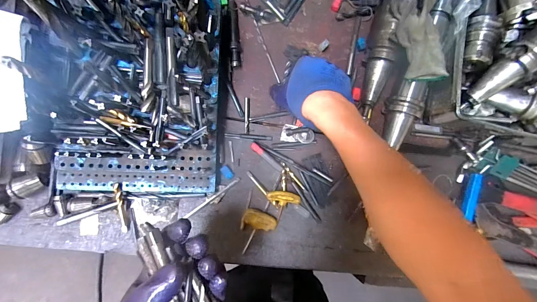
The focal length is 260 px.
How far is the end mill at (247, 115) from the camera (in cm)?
43.5
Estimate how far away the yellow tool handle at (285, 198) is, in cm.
43.5
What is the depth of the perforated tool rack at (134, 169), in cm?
40.1
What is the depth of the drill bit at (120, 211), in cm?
39.3
